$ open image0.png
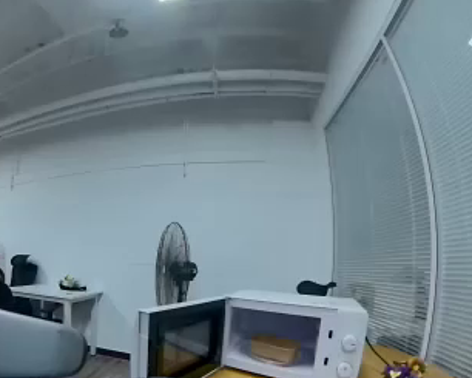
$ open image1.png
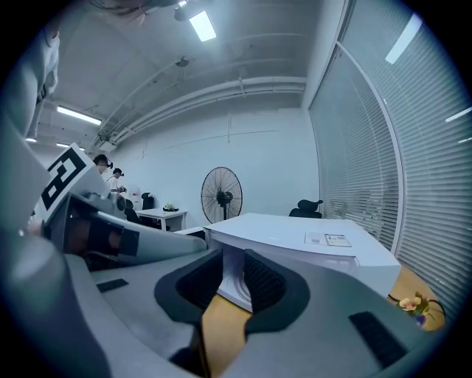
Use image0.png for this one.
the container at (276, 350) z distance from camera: 0.64 meters.
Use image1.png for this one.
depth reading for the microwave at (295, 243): 0.19 meters.
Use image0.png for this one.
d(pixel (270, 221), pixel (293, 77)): 1.33 meters.
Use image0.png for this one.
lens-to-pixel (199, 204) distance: 2.32 meters.
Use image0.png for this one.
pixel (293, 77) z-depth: 2.25 meters.
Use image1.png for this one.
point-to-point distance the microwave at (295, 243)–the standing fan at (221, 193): 1.26 meters.
